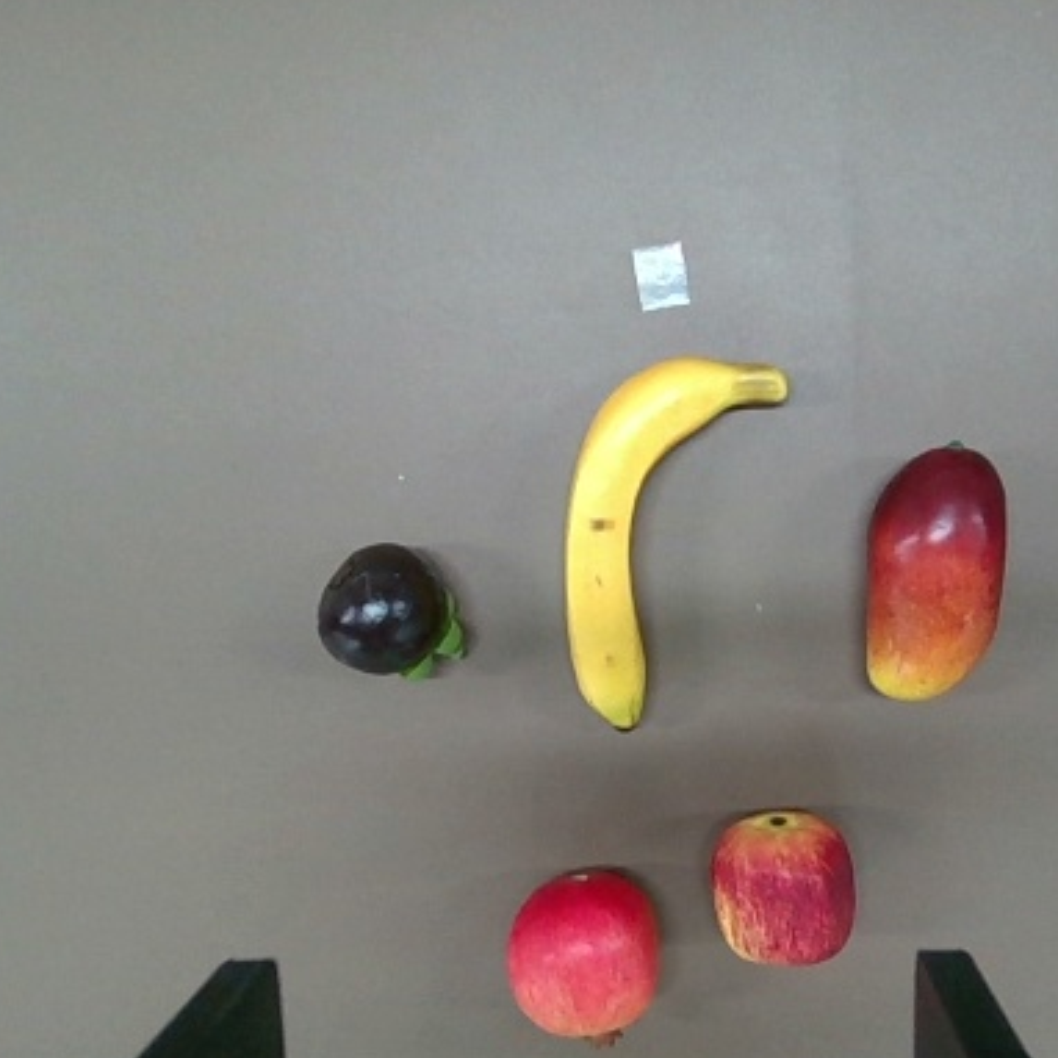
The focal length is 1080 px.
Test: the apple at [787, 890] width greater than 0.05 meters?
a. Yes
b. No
a. Yes
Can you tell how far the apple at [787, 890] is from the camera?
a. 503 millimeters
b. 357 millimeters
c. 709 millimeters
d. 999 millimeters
a. 503 millimeters
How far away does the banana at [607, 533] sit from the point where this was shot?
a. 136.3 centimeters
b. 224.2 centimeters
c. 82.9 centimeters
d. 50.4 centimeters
d. 50.4 centimeters
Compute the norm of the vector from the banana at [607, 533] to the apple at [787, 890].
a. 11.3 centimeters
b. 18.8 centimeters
b. 18.8 centimeters
